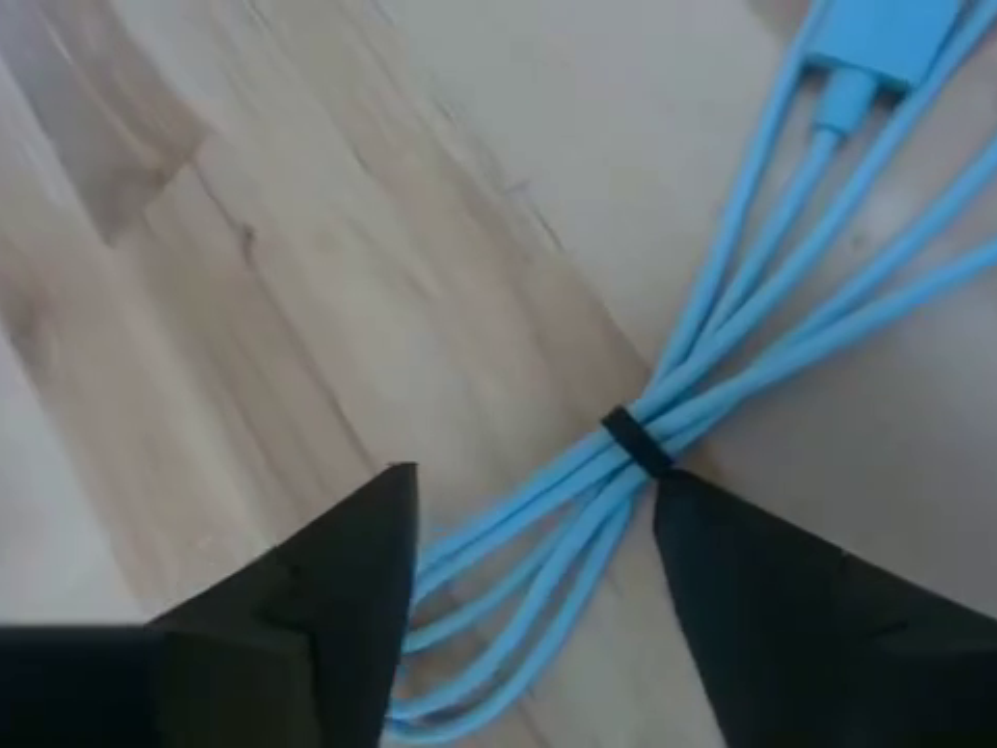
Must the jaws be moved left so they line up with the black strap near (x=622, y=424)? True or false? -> False
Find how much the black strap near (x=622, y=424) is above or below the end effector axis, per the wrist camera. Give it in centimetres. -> up by 1.5
